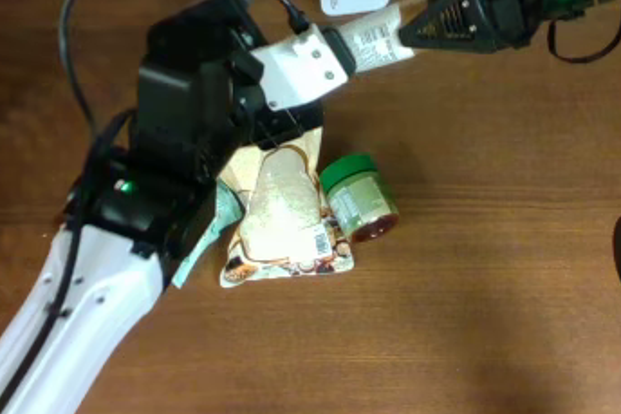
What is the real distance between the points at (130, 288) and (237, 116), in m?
0.17
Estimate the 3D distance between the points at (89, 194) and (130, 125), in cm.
5.4
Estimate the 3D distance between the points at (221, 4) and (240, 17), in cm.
2.1
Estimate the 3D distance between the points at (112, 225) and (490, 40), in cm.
33.8
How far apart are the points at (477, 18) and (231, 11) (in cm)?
19.9
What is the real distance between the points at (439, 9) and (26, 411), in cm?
43.6
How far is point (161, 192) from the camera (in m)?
0.53
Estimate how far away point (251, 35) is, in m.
0.64
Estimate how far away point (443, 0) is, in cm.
67.5
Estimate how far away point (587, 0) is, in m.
0.66
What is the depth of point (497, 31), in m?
0.67
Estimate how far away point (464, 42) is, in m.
0.68
